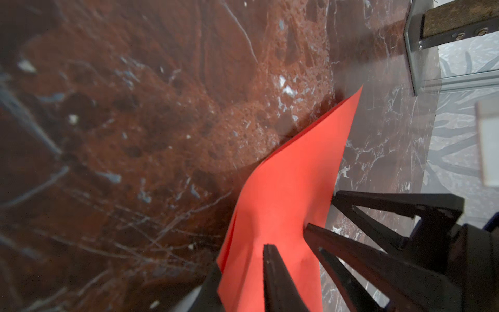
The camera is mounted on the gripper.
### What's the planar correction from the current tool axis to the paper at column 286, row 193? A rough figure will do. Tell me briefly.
Correction is 1 inch right and 0 inches up.

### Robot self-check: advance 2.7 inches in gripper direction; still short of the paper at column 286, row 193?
No.

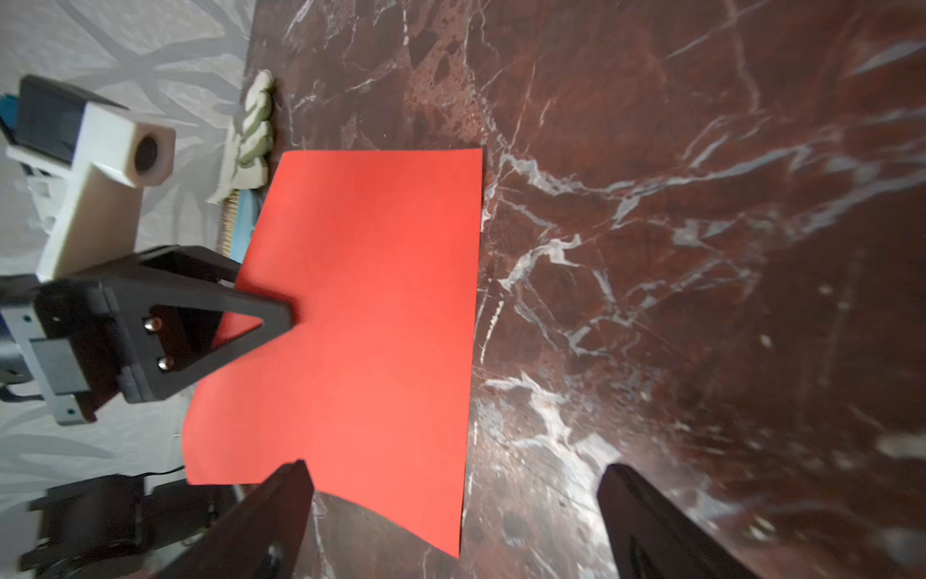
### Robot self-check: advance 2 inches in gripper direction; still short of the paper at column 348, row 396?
Yes.

